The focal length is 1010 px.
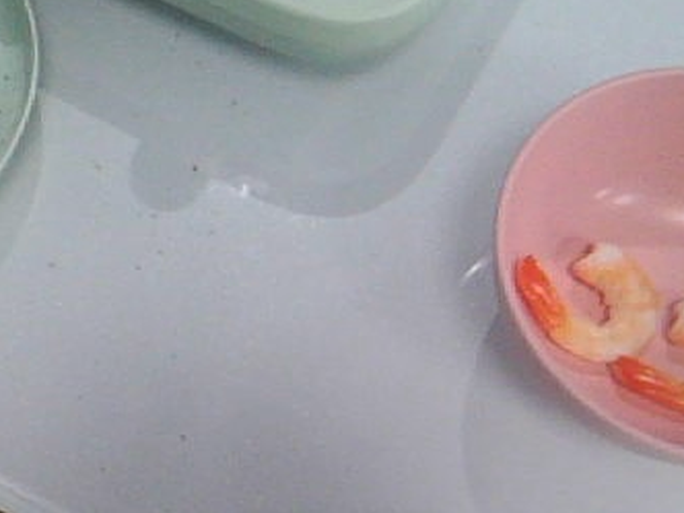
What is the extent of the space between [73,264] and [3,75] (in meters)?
0.085

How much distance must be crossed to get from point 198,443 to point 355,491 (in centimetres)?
5.6

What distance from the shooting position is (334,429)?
0.352 metres

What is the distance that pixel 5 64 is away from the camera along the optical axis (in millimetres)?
396

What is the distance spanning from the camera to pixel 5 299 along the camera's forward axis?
1.182ft

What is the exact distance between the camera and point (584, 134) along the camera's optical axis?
0.354 m

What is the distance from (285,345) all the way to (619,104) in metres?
0.139

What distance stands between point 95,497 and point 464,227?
16.9 centimetres

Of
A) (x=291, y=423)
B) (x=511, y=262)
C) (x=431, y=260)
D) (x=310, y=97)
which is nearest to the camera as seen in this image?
(x=511, y=262)

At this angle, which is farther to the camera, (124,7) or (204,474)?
(124,7)

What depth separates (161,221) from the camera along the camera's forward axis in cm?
38.0

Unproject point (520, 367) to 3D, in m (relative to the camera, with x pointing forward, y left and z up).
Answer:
(0.369, -0.064, -0.040)

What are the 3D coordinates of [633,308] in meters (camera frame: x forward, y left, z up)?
(0.364, -0.101, -0.018)

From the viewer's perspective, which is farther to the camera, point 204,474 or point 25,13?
point 25,13

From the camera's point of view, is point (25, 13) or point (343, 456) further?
point (25, 13)

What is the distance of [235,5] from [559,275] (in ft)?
0.489

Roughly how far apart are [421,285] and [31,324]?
143mm

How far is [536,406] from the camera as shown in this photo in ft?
1.190

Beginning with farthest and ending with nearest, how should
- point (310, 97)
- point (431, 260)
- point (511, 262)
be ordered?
point (310, 97) → point (431, 260) → point (511, 262)

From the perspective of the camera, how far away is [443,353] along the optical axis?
14.51 inches

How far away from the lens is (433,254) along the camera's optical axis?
38.5 centimetres

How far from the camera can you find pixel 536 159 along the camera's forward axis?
343 millimetres

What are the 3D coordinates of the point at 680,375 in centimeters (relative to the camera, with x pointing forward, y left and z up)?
(36.2, -11.6, -4.2)
